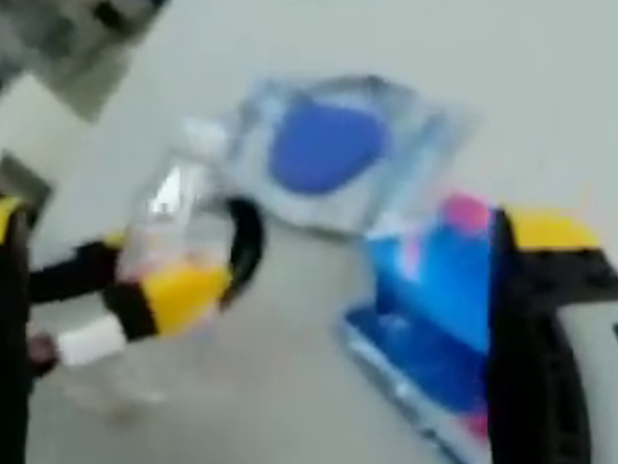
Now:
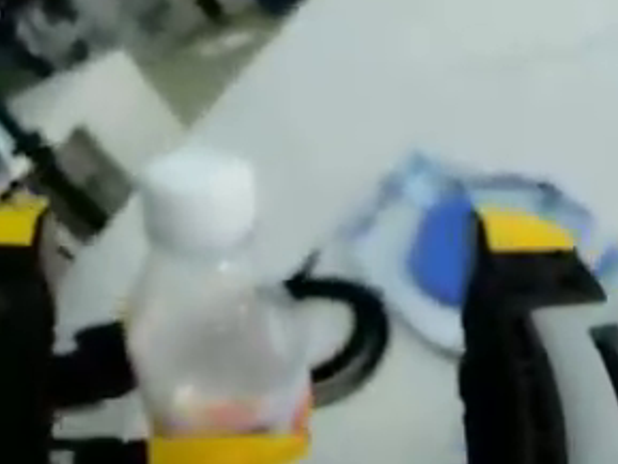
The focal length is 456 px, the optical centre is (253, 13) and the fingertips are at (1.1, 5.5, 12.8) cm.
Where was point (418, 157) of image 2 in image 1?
[270, 81]
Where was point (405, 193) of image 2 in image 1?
[263, 115]
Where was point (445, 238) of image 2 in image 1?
[296, 139]
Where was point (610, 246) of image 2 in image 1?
[429, 116]
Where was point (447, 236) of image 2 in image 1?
[298, 138]
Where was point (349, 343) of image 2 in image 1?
[235, 248]
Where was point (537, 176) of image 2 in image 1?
[368, 71]
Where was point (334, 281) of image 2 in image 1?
[216, 199]
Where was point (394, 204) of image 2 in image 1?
[256, 126]
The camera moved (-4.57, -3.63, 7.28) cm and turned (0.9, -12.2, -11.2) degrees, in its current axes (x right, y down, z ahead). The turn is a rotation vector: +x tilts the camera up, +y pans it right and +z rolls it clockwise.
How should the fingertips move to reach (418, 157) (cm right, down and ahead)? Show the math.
Same point in image 1: (270, 81)
Lens distortion: too large to triangulate
Estimated depth ≈ 33.6 cm
Right of the camera ≈ 13.2 cm
Down from the camera ≈ 11.5 cm
From the fingertips = (right, down, depth) - fingertips = (13.2, 11.5, 33.6) - (1.1, 5.5, 12.8) = (12.1, 6.0, 20.8) cm
Would closing now pinch that exact spot? no
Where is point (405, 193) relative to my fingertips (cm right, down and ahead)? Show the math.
Same point in image 1: (263, 115)
Lens distortion: too large to triangulate
Estimated depth ≈ 32.1 cm
Right of the camera ≈ 11.8 cm
Down from the camera ≈ 14.0 cm
From the fingertips = (right, down, depth) - fingertips = (11.8, 14.0, 32.1) - (1.1, 5.5, 12.8) = (10.7, 8.5, 19.3) cm
Would closing now pinch that exact spot? no
